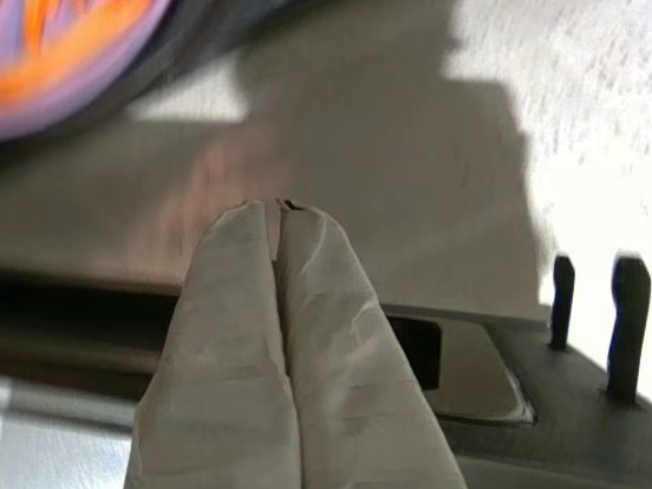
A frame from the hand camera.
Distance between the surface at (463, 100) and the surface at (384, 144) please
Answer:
0.04 m
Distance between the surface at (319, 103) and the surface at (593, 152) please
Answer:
0.13 m
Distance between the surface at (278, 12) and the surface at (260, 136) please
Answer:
0.06 m
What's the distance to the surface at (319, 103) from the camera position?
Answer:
0.40 m
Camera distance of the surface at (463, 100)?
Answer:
0.39 m
